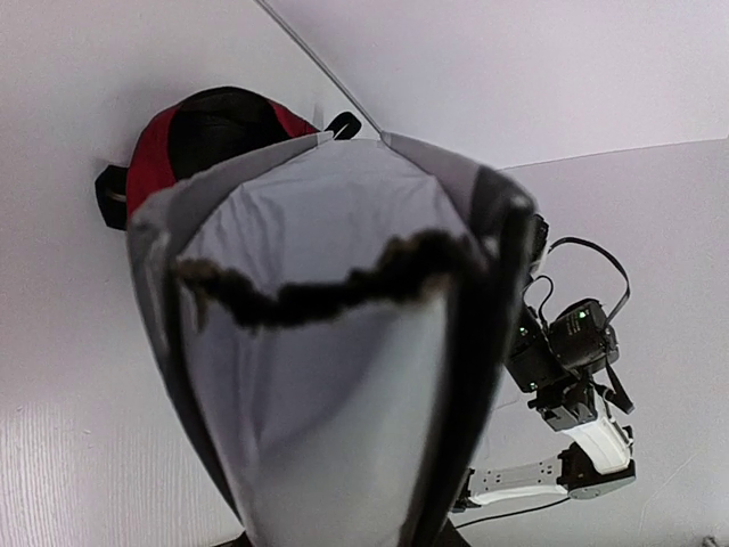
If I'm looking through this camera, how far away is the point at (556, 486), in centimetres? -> 49
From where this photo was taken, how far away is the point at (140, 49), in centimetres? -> 31
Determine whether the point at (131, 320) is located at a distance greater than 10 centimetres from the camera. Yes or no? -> yes
